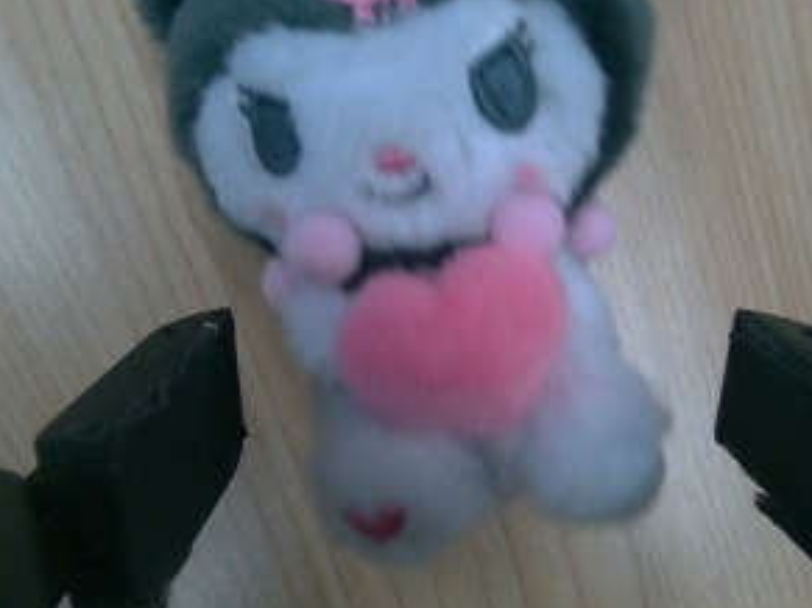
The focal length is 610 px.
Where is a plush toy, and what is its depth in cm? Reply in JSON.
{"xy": [403, 104], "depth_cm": 8.2}
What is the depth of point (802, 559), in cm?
13.6
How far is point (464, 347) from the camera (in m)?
0.080
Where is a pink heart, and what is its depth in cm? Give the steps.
Position in the image: (450, 341)
Edges: (438, 428), (464, 251)
Size in the image = sqrt((464 - 438)^2 + (428 - 251)^2) = 179 px
Real size: about 2.4 cm
Depth = focal length * real size / size in the image = 610 * 2.4 / 179 = 8.2 cm
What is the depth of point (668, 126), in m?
0.129
